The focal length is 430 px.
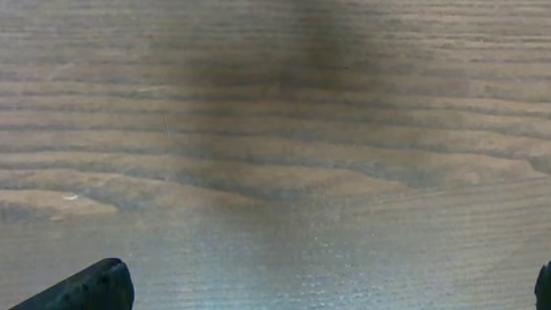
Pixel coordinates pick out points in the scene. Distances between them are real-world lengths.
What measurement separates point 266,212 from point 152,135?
7.8cm

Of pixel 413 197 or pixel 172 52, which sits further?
pixel 172 52

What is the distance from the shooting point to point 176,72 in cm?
26.3

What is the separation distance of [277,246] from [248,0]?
0.493 feet

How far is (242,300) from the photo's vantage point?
23.9 centimetres

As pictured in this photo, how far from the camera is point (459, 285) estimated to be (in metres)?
0.235

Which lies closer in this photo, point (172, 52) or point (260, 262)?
point (260, 262)

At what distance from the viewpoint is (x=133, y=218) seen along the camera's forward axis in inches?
9.79

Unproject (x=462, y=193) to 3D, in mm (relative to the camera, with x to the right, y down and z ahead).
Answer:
(110, 23, 244)

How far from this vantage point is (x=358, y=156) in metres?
0.250

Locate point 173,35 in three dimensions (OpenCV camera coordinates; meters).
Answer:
(-0.060, -0.072, 0.267)

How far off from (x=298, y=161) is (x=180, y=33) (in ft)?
0.347

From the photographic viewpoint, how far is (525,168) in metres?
0.245

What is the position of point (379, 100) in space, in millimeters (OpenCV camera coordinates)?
(64, -33, 255)

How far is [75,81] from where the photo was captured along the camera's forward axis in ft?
0.865

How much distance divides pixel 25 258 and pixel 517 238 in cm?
26.9

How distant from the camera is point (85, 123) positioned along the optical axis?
0.259m

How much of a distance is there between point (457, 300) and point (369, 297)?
0.050 m

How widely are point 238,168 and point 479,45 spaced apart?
0.170 meters

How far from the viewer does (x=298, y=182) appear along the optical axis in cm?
24.9
